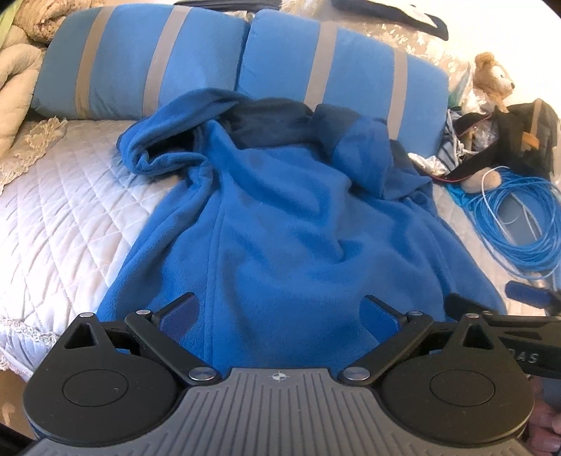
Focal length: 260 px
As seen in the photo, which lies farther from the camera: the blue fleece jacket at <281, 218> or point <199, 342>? blue fleece jacket at <281, 218>
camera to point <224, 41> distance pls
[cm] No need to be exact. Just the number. 47
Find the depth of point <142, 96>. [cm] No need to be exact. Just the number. 48
